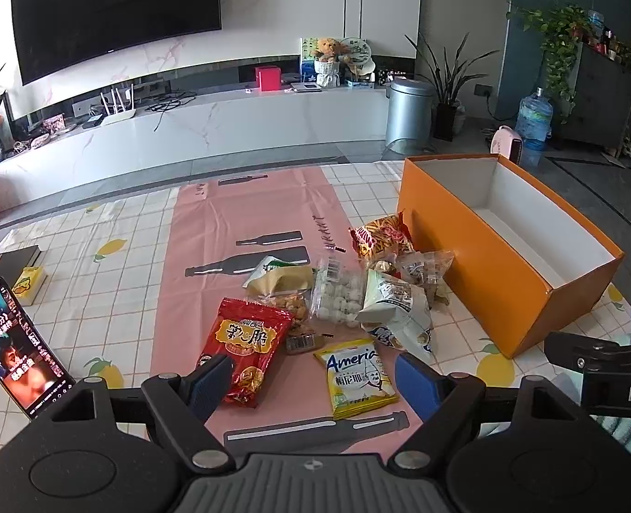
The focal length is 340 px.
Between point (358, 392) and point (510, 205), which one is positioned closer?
point (358, 392)

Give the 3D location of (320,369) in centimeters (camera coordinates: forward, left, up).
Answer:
(34.2, -0.5, -11.7)

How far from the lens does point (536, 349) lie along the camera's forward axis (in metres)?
0.36

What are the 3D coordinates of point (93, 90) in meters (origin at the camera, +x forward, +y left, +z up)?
(1.542, 1.300, 1.007)

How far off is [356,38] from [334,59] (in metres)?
0.24

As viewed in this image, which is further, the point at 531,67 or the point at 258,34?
the point at 531,67

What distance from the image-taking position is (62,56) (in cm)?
126.9

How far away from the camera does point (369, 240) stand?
1.507 ft

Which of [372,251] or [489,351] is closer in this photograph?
[489,351]

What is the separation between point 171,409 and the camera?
7.5cm

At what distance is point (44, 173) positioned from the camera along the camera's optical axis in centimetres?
149.3

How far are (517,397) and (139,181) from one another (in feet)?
6.14

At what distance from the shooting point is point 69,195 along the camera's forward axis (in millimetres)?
1554

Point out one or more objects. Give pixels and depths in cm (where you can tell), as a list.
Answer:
- open orange box [503, 288]: 34.3 cm
- white bag [397, 313]: 32.4 cm
- yellow small box [31, 283]: 40.4 cm
- dark book [12, 260]
- orange-red stick snack bag [381, 237]: 45.8 cm
- red bag [245, 350]: 32.0 cm

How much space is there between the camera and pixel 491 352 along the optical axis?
0.36 meters

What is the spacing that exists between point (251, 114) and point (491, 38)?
1813mm

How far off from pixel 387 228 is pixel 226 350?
10.24 inches

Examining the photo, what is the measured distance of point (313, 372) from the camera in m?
0.34
